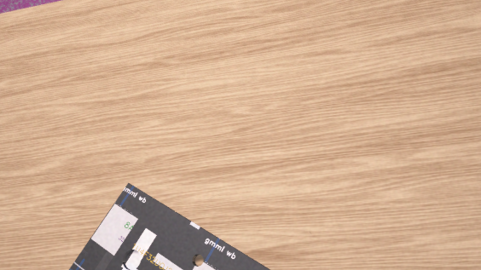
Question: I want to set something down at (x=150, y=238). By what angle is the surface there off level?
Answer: approximately 0 deg

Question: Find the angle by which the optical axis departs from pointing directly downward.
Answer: approximately 26 deg

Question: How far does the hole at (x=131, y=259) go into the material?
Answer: approximately 4 mm

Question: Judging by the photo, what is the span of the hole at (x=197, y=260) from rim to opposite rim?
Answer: approximately 9 mm

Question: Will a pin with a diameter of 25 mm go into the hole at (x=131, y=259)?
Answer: no

